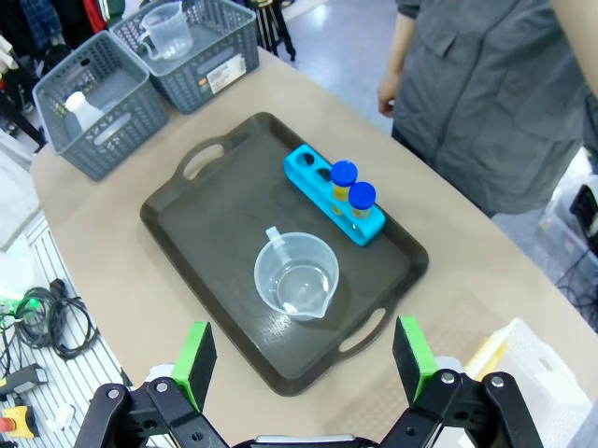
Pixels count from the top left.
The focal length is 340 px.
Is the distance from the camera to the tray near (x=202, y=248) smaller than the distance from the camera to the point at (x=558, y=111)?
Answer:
No
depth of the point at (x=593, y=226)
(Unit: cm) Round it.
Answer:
It's about 112 cm away.
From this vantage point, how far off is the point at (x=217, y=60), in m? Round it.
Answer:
Close to 0.56 m.
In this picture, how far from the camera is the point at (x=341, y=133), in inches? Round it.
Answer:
The camera is 23 in from the point at (x=341, y=133).
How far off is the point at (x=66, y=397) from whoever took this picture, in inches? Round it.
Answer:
Its depth is about 22 in.
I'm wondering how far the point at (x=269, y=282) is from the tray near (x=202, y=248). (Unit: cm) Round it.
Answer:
Approximately 16 cm.
